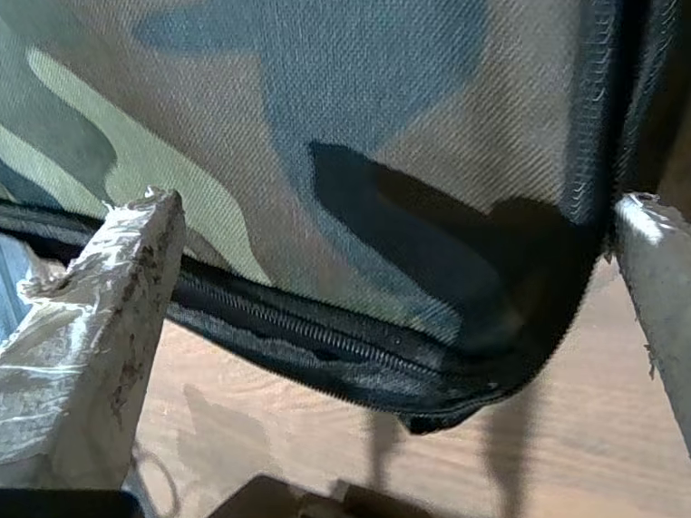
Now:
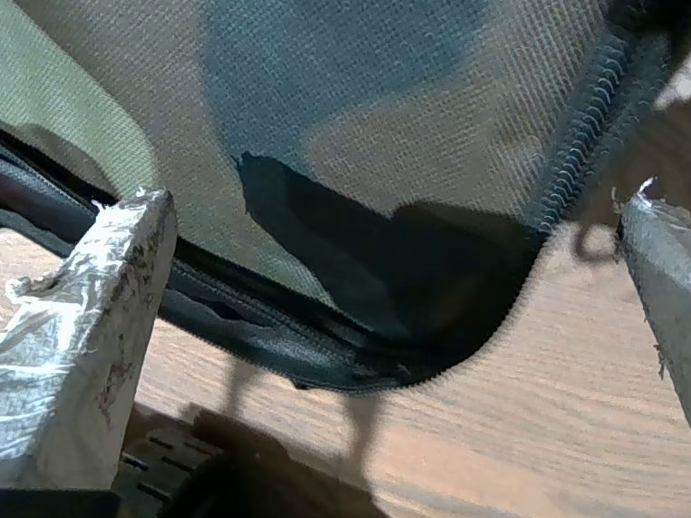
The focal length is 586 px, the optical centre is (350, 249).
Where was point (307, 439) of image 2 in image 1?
[456, 507]
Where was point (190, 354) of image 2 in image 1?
[332, 429]
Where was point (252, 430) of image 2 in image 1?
[400, 502]
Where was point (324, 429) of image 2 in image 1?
[470, 495]
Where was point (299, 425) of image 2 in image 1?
[445, 493]
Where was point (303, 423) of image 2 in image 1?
[449, 490]
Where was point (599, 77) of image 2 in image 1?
[601, 65]
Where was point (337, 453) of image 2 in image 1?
out of view
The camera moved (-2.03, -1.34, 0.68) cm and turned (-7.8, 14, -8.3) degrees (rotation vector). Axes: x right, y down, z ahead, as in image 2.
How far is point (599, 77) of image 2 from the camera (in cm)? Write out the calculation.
Same point in image 1: (601, 65)
Lens distortion: small
With the camera's turn undone = (601, 65) rotated by (7.8, -14, 8.3) degrees = (481, 19)
Parallax in x = 481 - 599 = -118 px
Pixels from centre = 481 - 350 = 131 px
Depth = (focal length × move right - pixels from centre × move ahead) / parallax = (586 × (-2.03) - 131 × 0.68) / (-118) = (-1189.58 - 89.08) / (-118) = -1278.66 / (-118) = 10.8 cm
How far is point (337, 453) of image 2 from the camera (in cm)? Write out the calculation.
Same point in image 1: out of view, so can't triangulate
Estimated depth ≈ 42.5 cm
